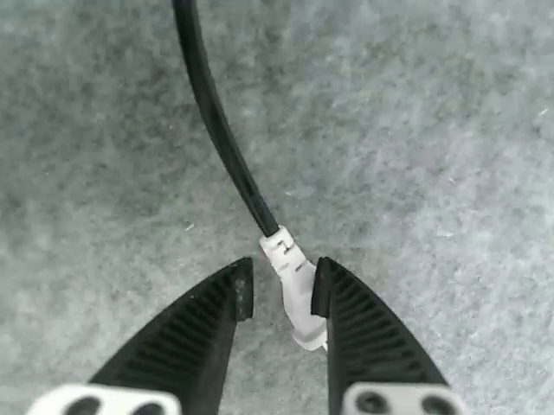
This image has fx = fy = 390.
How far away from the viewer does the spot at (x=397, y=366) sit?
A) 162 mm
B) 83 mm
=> B) 83 mm
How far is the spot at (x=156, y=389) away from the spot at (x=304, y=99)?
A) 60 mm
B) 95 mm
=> B) 95 mm
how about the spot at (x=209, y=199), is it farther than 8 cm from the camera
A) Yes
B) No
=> A) Yes
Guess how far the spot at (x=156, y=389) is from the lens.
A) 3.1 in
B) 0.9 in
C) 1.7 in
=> A) 3.1 in
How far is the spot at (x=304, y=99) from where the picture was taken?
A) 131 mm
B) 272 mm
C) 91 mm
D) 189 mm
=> A) 131 mm
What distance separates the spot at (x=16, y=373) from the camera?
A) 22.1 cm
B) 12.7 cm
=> B) 12.7 cm
